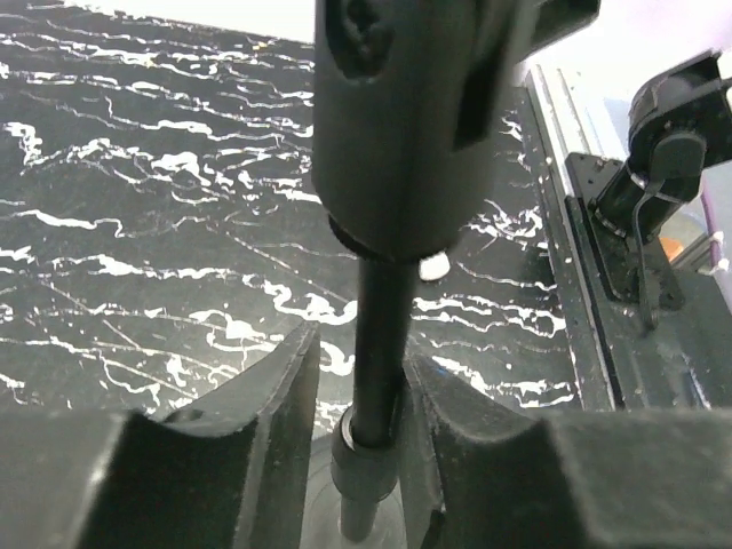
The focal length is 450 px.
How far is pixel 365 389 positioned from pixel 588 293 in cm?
35.2

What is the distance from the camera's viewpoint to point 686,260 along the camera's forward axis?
17.02 inches

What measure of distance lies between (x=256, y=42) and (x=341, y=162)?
1.901 ft

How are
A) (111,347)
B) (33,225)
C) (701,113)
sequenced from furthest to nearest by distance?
(33,225) > (701,113) > (111,347)

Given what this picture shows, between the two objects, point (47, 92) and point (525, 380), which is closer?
point (525, 380)

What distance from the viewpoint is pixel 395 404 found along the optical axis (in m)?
0.11

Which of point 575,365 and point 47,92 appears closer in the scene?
point 575,365

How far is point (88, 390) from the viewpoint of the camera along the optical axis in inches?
11.06

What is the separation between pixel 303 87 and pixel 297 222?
8.27 inches

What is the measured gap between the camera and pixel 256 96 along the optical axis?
488 mm

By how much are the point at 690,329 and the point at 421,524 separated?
408 millimetres

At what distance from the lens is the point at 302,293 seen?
0.35m

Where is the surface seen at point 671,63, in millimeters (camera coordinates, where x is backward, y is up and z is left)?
(-599, 291, -426)

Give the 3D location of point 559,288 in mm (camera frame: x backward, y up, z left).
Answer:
(-390, -9, -177)

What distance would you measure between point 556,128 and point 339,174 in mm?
565

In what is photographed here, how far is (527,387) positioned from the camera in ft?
1.07

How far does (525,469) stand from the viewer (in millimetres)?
38

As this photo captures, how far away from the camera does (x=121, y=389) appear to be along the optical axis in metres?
0.28

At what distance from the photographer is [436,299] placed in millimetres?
360

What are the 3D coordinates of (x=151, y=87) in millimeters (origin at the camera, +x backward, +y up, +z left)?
(-474, 204, 220)

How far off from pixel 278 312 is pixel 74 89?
341 mm

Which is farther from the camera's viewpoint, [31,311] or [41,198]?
[41,198]

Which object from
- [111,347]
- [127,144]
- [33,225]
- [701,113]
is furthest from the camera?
[127,144]

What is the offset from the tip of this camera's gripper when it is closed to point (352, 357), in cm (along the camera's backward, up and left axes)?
(-17.1, -3.8, 0.1)

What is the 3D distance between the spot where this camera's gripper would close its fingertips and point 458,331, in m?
0.21

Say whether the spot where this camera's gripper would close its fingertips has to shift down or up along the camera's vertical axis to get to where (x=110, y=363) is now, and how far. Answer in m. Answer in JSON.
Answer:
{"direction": "down", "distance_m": 0.038}

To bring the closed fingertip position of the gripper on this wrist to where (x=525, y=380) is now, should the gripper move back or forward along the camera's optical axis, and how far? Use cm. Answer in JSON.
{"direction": "forward", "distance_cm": 17.9}
